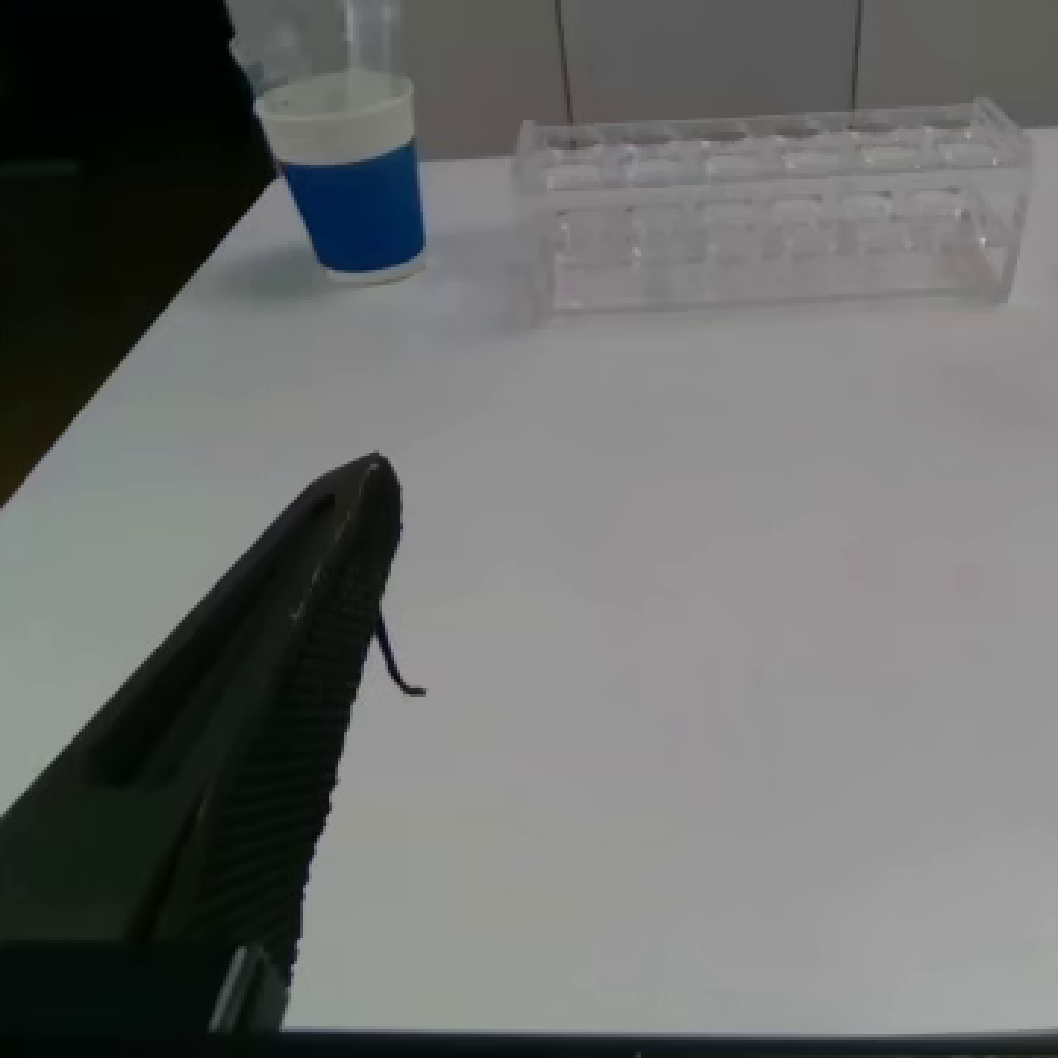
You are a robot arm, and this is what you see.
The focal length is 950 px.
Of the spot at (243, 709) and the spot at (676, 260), the spot at (243, 709) is higher.
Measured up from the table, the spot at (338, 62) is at 10.9 centimetres.
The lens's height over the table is 22.6 centimetres.
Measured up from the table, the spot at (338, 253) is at 1.9 centimetres.
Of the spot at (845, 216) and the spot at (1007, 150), the spot at (1007, 150) is higher.
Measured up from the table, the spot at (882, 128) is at 6.3 centimetres.
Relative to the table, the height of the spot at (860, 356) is 0.0 centimetres.
